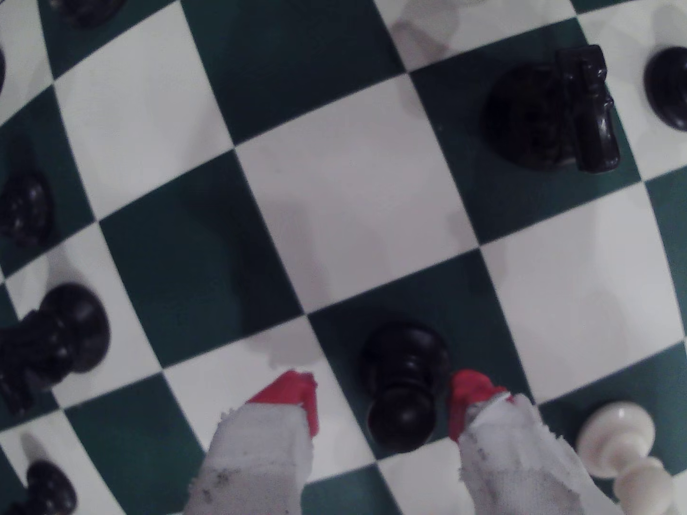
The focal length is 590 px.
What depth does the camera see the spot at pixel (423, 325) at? ~116 mm
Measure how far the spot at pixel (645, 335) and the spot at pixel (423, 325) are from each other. ~49 mm
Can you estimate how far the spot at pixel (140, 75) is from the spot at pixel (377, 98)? ~52 mm
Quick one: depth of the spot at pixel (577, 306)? ~113 mm
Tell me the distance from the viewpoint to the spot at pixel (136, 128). ~117 mm
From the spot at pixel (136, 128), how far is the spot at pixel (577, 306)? ~101 mm
